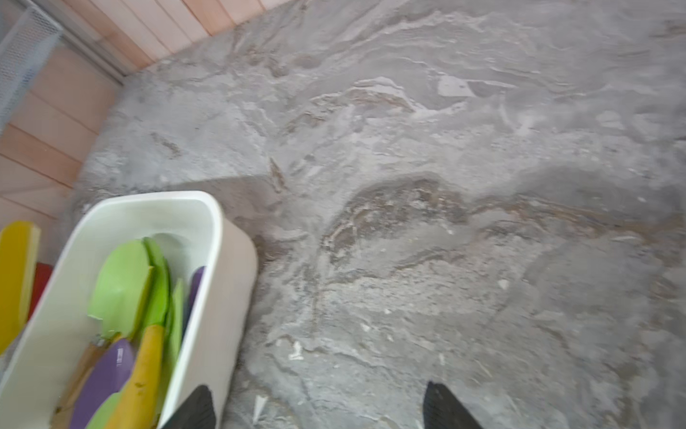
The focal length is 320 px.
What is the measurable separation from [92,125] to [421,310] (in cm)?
78.6

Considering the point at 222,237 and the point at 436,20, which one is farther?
the point at 436,20

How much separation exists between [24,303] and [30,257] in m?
0.030

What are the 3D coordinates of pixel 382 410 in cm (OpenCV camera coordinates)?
(2.5, 12.0, 21.1)

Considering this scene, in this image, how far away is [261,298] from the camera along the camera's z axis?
0.287m

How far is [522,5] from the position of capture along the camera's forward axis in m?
0.287

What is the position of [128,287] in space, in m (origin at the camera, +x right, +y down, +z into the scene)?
(-0.236, 0.075, 0.337)

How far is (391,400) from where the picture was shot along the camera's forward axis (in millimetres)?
211

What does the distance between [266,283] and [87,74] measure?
0.696 m

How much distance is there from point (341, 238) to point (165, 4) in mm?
554

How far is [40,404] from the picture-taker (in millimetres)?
308

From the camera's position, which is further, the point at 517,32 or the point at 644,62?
the point at 517,32

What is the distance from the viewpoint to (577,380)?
17.8 cm

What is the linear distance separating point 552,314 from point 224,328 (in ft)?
0.723

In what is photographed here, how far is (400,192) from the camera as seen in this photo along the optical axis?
267 millimetres

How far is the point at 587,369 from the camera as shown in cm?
17.8

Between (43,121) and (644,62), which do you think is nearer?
(644,62)

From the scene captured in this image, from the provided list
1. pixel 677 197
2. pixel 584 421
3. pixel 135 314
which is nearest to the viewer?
pixel 584 421

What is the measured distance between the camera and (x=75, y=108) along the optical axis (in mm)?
645

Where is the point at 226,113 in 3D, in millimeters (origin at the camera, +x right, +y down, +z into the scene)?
(-160, -128, 431)

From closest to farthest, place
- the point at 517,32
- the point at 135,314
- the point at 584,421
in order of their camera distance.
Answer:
the point at 584,421 < the point at 517,32 < the point at 135,314

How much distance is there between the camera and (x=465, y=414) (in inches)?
3.12

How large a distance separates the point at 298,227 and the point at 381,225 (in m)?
0.082
